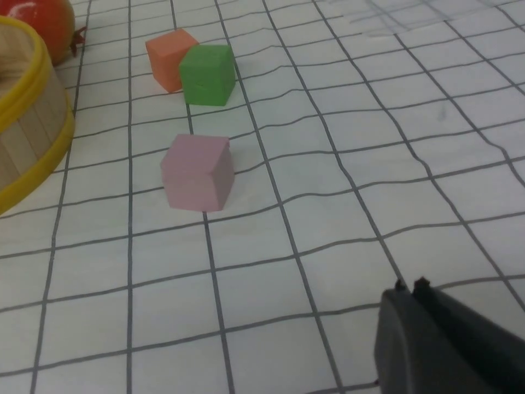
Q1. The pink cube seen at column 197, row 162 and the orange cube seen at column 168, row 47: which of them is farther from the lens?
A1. Comparing the pink cube seen at column 197, row 162 with the orange cube seen at column 168, row 47, the object at greater depth is the orange cube.

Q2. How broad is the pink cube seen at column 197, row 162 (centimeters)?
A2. A gripper closing on the pink cube seen at column 197, row 162 needs an opening of about 4.7 centimeters.

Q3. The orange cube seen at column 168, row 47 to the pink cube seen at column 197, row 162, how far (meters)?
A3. As the crow flies, the orange cube seen at column 168, row 47 to the pink cube seen at column 197, row 162 is 0.152 meters.

